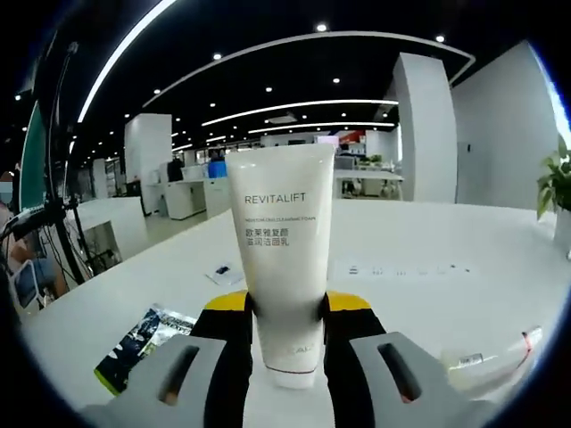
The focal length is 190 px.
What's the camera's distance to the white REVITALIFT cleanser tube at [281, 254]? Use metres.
0.088 m.
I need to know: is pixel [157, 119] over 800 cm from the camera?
No.
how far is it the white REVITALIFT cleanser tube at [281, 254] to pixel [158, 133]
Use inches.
195.6 in.
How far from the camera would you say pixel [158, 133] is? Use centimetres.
349.6 cm.
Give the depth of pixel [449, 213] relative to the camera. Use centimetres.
50.7 cm.
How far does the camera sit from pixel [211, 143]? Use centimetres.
511.9 cm.
